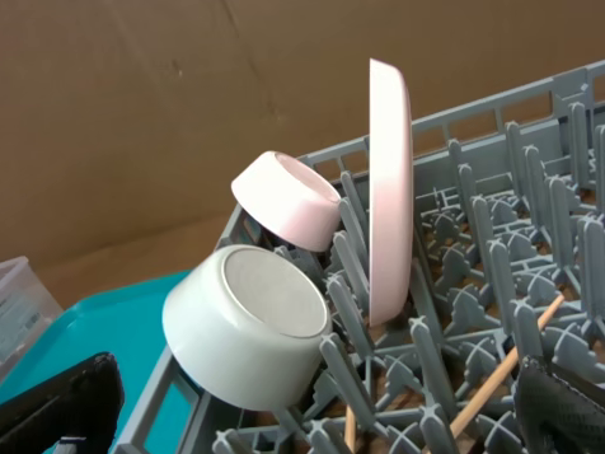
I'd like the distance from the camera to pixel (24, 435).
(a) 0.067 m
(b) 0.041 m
a
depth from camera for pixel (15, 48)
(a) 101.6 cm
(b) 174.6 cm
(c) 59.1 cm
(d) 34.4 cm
c
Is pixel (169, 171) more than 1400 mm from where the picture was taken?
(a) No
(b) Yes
a
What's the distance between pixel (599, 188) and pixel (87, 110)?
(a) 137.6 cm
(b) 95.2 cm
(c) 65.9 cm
c
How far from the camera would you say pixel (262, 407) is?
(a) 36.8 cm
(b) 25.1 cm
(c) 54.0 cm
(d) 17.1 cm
b
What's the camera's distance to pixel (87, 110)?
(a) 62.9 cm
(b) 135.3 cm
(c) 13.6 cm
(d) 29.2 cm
a
